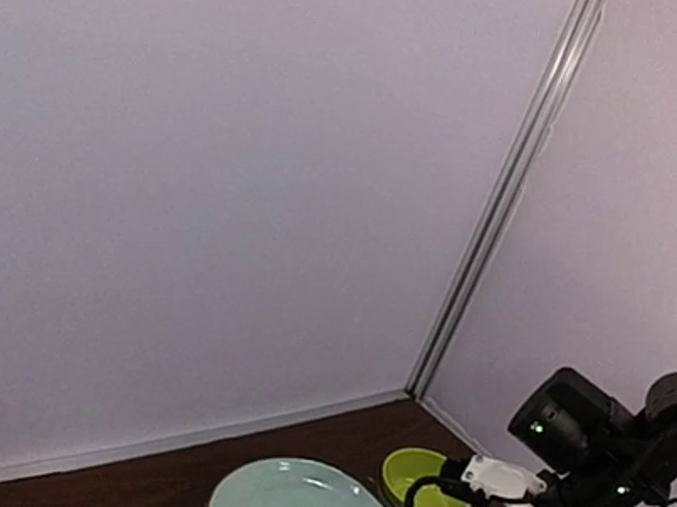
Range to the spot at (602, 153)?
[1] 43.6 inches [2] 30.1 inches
[2]
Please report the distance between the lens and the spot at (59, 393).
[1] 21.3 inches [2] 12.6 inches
[1]
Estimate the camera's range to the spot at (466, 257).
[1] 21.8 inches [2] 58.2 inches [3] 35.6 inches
[3]
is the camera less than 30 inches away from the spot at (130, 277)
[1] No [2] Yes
[2]
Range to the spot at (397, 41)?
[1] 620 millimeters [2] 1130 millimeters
[1]
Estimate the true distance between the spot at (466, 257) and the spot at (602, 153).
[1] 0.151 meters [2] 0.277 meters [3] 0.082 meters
[2]
